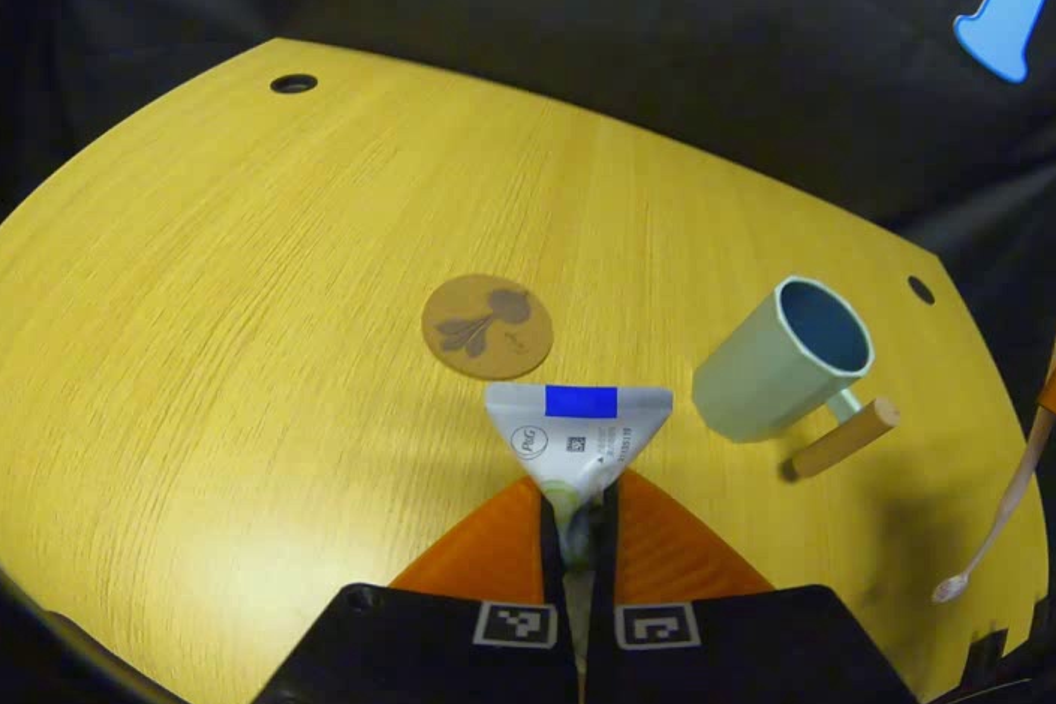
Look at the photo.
Is the round cork coaster located at (489,325)'s width bigger than 0.12 metres? Answer: No.
From the wooden handle located at (845,438), how far is the wooden table located at (231,301)? Answer: 0.365 metres.
Order the round cork coaster located at (489,325) and the wooden handle located at (845,438) by distance to the camera: which is closest? Answer: The wooden handle.
Which is nearest the camera out of the pale green cup located at (785,361) and the white toothpaste tube located at (577,429)? Answer: The white toothpaste tube.
Estimate how far from the lens the wooden table located at (231,301) is. Answer: 0.229 metres.
